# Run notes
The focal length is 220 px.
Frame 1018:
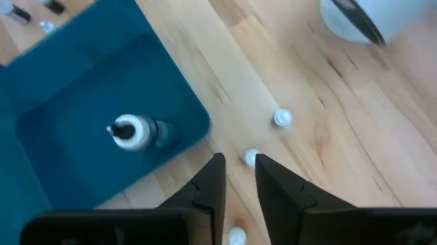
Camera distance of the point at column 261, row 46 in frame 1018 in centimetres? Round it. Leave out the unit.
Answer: 27
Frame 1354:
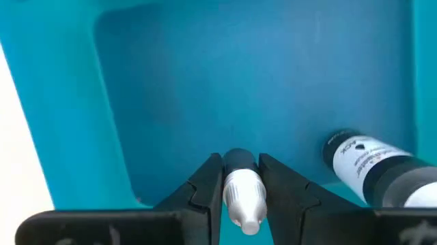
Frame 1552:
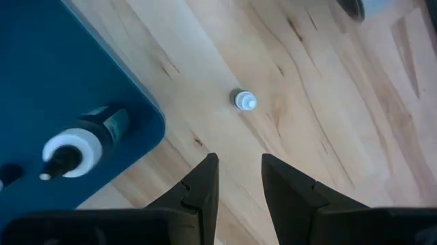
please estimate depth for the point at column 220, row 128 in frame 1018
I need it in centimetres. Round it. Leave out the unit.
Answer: 27
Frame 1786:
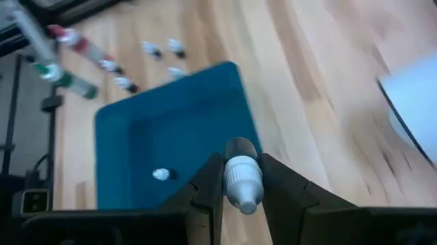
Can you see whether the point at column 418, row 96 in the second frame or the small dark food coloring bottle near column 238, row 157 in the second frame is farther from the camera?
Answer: point at column 418, row 96 in the second frame
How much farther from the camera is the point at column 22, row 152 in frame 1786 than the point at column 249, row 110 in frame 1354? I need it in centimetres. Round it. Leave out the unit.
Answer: 31
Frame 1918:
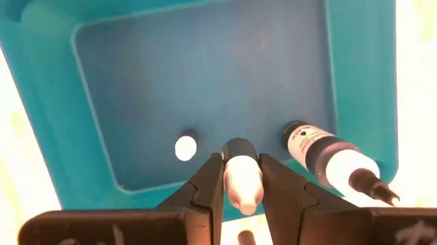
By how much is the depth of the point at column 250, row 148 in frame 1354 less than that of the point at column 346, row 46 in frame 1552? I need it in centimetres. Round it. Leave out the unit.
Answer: 7
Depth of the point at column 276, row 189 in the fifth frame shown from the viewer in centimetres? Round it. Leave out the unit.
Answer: 8
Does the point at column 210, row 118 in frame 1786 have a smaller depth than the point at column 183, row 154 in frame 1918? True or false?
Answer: false
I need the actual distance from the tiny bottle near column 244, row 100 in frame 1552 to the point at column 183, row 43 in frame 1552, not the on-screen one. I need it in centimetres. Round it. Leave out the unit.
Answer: 8
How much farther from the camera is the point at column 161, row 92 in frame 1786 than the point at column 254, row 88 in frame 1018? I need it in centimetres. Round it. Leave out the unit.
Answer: 8
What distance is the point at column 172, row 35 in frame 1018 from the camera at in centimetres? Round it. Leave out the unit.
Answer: 29
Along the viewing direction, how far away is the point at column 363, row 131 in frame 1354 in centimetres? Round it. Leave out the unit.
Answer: 17
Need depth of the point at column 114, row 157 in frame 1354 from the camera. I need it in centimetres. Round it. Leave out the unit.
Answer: 18
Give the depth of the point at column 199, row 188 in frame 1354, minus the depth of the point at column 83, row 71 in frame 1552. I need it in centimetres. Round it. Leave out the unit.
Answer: -14
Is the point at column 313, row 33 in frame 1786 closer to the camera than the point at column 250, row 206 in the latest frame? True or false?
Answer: false
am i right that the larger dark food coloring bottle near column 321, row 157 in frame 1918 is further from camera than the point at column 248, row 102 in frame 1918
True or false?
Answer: false
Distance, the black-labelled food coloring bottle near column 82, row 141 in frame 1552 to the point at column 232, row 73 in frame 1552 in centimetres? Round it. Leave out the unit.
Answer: 15
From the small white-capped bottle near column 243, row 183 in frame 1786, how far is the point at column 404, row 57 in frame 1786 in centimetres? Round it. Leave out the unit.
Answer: 37
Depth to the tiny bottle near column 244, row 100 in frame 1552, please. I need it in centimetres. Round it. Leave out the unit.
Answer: 20
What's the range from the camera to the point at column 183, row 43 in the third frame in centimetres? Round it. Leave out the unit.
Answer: 21
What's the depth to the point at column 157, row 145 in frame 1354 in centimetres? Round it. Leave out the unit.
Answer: 18
